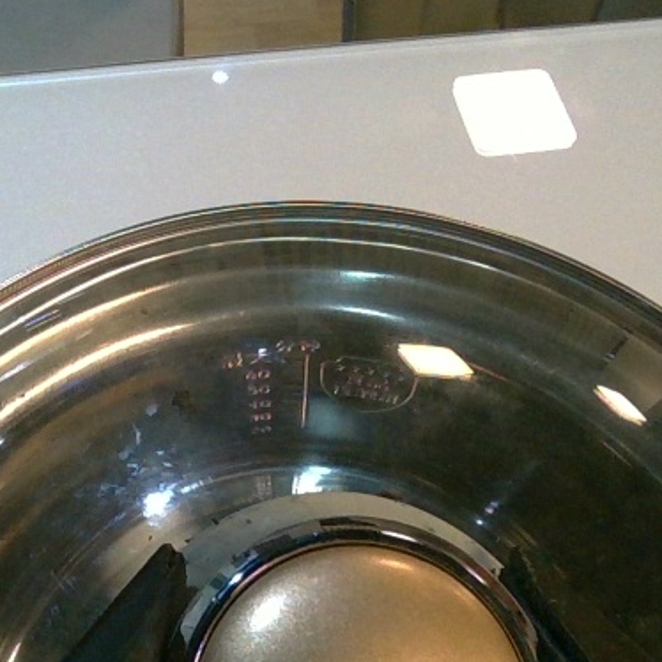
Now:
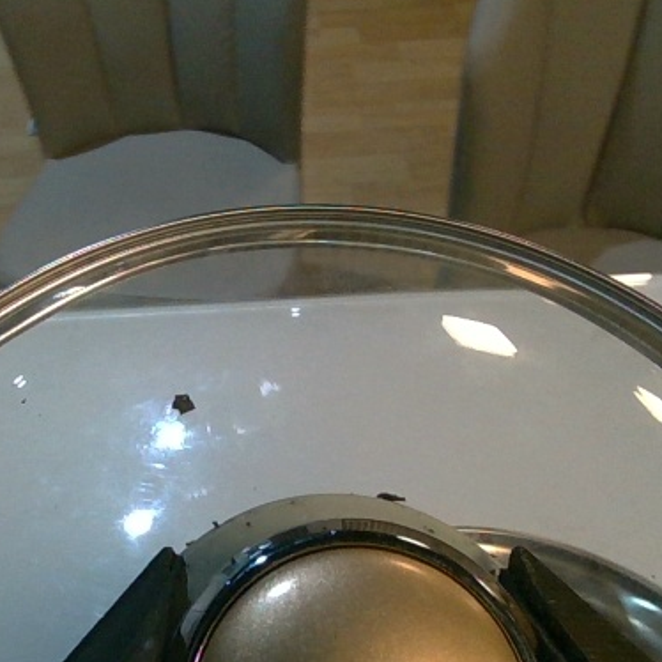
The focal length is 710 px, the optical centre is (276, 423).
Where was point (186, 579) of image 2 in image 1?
on the gripper
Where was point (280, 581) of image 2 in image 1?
moved
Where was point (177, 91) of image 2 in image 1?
out of view
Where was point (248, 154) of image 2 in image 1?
out of view
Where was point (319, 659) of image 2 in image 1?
moved
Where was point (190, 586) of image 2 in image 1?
on the gripper
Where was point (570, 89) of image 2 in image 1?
out of view
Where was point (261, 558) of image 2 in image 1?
moved
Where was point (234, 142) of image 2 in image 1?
out of view
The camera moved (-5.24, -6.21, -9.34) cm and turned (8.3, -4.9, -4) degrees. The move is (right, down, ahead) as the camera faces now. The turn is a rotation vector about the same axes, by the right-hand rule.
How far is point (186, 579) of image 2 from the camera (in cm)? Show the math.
In image 1: it moves with the camera, so can't triangulate
Depth by eye: about 9.0 cm
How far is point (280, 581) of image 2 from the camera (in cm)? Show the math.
In image 1: it moved, so can't triangulate
Depth by eye: about 8.1 cm
